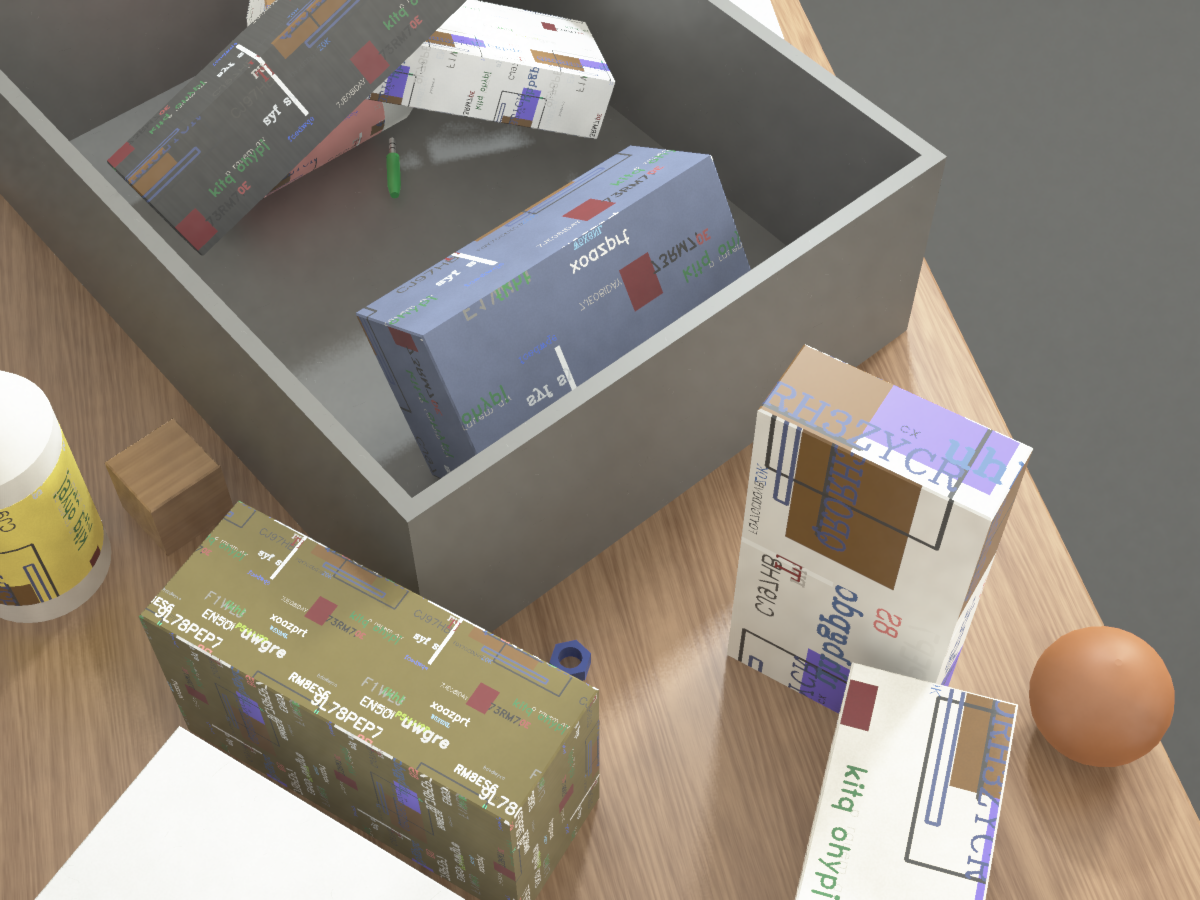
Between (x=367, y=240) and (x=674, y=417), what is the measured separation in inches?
9.21

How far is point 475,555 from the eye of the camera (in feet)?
2.24

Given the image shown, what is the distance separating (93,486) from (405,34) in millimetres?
257

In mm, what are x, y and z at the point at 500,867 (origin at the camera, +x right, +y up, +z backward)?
(-37, -156, -623)

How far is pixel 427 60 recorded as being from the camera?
31.51 inches

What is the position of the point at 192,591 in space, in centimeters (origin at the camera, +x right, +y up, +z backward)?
(-15.6, -5.4, -63.9)

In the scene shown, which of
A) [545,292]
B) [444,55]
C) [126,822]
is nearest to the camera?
[126,822]

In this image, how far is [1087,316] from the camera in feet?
6.38

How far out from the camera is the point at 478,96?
2.683ft

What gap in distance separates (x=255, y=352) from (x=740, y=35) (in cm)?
29.0

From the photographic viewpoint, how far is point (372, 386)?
0.82 metres

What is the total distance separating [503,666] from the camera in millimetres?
620

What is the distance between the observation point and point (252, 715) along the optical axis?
2.126ft

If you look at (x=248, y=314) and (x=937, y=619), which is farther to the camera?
(x=248, y=314)

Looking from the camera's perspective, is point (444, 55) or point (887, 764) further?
point (444, 55)

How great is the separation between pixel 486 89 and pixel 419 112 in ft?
0.40

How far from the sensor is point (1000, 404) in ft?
6.13
